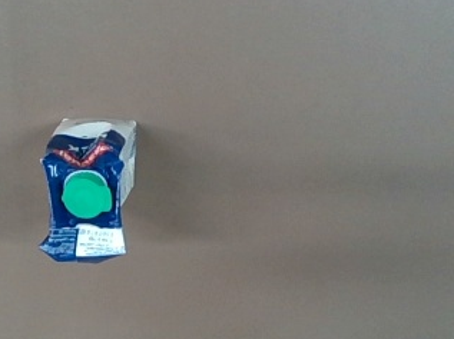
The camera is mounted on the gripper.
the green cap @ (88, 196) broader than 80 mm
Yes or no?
no
